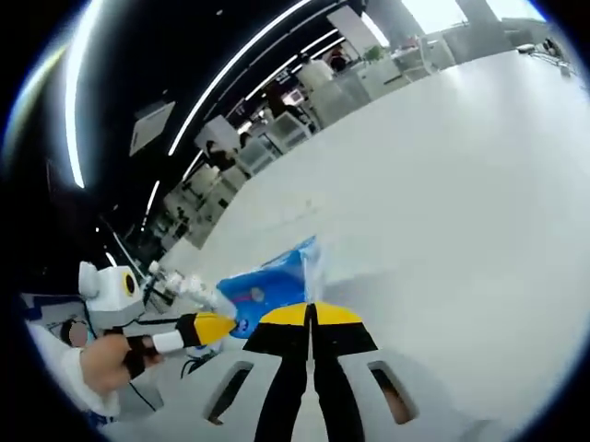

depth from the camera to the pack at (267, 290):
18.4 centimetres
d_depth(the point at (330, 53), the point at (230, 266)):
332.1 centimetres
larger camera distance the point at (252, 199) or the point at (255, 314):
the point at (252, 199)
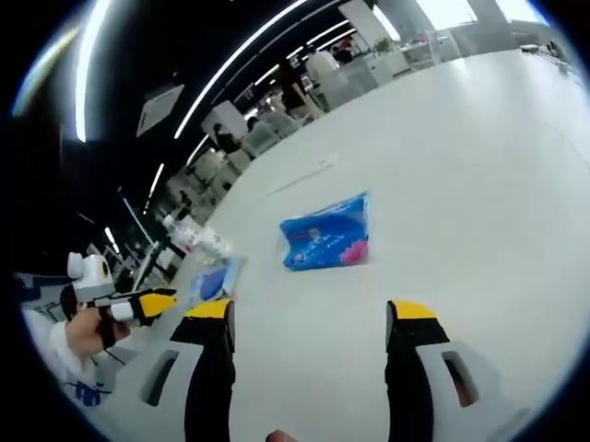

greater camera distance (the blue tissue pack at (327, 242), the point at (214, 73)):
the point at (214, 73)
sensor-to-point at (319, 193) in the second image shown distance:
37.1 centimetres
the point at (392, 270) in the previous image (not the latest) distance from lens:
19.5 centimetres
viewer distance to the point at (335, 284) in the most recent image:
20.9 centimetres
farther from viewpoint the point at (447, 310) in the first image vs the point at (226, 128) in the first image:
the point at (226, 128) in the first image
